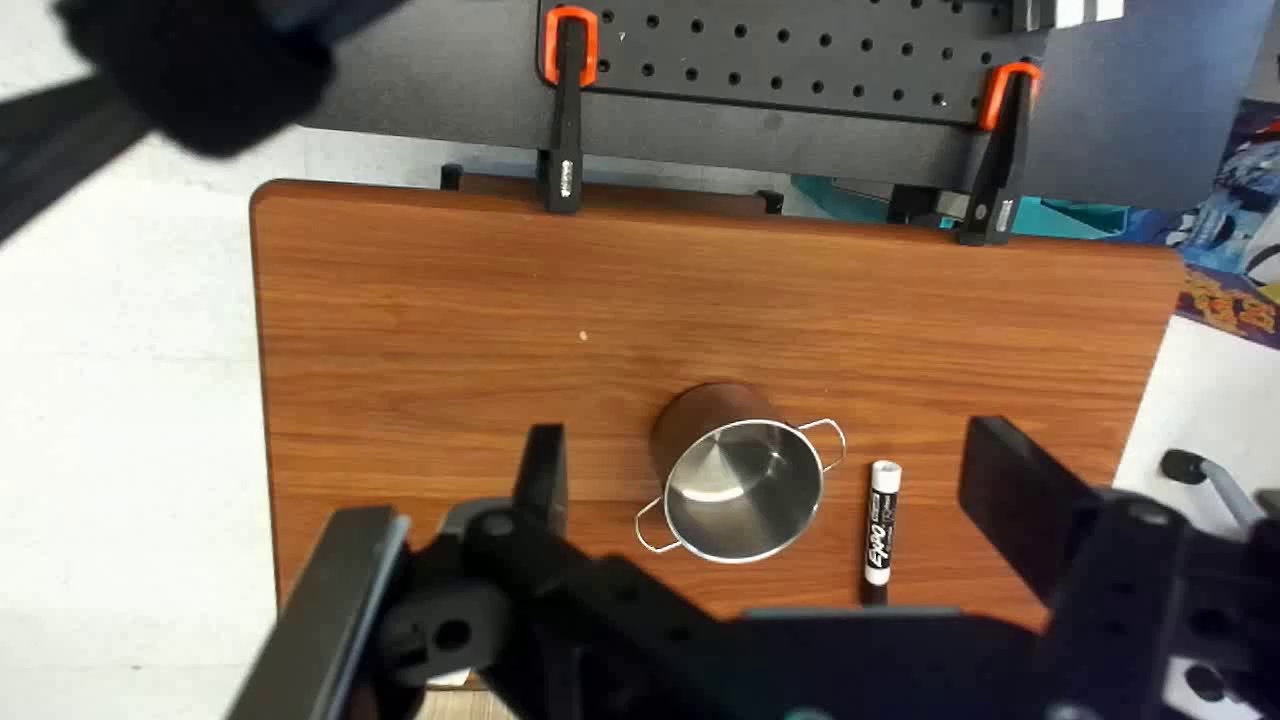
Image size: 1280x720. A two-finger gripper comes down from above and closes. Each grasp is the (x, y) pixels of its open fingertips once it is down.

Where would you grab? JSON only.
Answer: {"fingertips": [[947, 155], [1045, 147]]}

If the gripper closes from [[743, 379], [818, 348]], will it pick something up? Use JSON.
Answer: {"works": false, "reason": "misses"}

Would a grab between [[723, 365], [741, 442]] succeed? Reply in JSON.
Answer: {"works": true}

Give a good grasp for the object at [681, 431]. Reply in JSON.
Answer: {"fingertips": [[762, 459], [835, 436]]}

